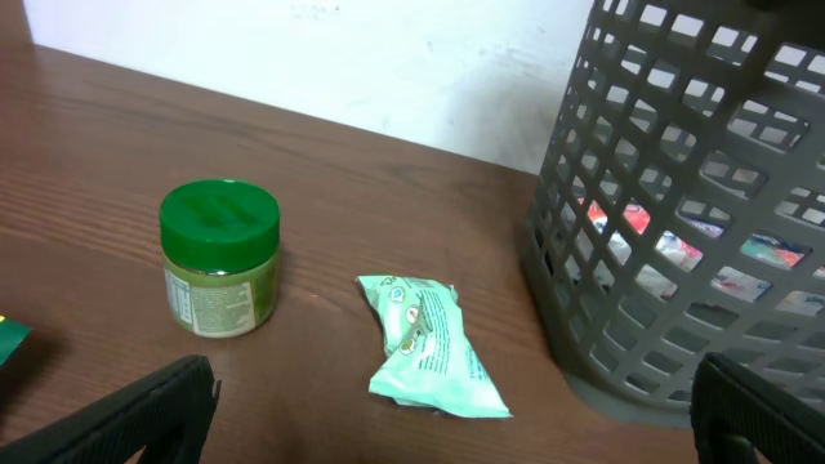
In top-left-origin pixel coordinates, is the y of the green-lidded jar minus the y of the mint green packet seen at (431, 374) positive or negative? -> Negative
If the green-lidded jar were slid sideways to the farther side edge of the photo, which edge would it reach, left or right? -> Right
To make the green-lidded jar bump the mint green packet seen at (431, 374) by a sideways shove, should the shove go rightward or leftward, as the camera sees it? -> Rightward
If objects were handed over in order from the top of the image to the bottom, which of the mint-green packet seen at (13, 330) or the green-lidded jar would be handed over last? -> The mint-green packet
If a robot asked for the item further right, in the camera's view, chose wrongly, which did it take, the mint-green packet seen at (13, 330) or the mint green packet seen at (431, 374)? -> The mint-green packet
